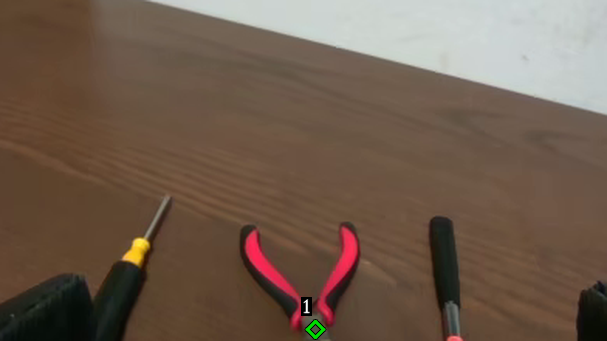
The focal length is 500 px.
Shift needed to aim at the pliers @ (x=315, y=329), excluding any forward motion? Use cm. left: 1.3 and down: 15.0
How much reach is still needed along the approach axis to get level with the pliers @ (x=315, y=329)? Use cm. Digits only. 13.1
